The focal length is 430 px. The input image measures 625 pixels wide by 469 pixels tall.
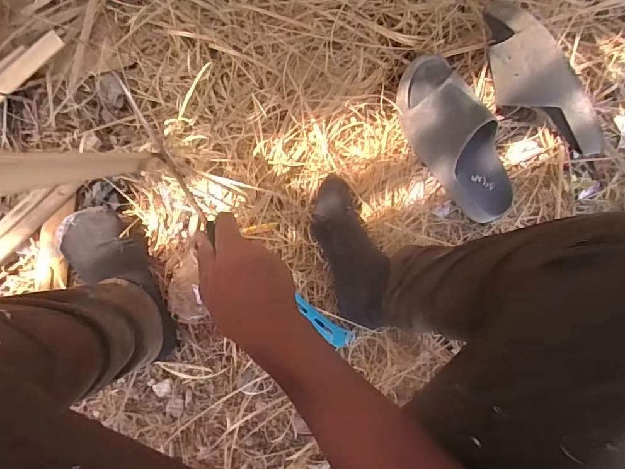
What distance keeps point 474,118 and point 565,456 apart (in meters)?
0.466

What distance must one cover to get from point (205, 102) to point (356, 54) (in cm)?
24.7

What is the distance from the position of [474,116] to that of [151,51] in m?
0.508

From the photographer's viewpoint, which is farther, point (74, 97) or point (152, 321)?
point (74, 97)

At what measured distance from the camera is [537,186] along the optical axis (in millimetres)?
735

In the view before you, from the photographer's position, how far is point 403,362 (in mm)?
674

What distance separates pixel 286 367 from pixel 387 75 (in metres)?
0.513

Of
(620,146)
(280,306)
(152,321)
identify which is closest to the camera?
(280,306)

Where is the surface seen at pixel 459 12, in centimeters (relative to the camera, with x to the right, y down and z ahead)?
(24.4, -36.7, 71.3)

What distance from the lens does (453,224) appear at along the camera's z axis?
2.364ft

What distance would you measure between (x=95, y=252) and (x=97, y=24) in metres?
0.352

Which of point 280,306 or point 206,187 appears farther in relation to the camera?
point 206,187

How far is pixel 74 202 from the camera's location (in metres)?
0.656

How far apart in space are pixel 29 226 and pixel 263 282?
1.456 ft

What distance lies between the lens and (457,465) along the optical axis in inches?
11.90

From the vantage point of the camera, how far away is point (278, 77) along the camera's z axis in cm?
66.5

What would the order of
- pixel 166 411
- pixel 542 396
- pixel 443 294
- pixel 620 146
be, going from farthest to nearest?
pixel 620 146, pixel 166 411, pixel 443 294, pixel 542 396

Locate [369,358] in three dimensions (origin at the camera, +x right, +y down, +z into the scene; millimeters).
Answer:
(90, 196, 676)

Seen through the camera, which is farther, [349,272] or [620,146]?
[620,146]

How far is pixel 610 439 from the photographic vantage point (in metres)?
0.266

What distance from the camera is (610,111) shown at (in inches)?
30.08

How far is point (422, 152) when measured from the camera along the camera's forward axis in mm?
672

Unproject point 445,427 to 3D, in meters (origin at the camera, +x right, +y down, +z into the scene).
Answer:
(0.101, 0.146, 0.327)
